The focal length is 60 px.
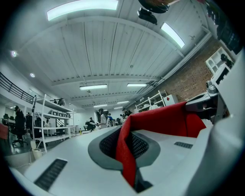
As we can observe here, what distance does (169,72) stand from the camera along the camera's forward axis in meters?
2.47

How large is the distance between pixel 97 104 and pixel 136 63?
14.768 ft

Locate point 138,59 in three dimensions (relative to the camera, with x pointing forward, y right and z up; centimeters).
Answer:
(200.1, 66.2, 150.4)

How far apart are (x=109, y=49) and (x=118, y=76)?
1258mm

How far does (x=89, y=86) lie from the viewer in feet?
7.43

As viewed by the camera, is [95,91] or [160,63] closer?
[160,63]

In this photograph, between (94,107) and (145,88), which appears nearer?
(145,88)

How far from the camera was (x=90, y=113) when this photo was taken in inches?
194.26

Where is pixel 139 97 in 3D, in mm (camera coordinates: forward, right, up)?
(5338, 1619, -12)

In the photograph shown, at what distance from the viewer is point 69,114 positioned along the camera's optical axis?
247.5 centimetres

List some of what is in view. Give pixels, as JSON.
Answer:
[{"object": "red tablecloth", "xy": [125, 148]}]

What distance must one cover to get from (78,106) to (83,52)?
4404 mm

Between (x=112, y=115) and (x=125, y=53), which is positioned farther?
(x=112, y=115)

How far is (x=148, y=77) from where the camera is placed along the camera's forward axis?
310.0 centimetres

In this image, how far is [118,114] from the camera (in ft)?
18.99

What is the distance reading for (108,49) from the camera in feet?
4.72

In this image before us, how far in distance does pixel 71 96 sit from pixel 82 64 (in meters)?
2.78

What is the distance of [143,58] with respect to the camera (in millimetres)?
1991
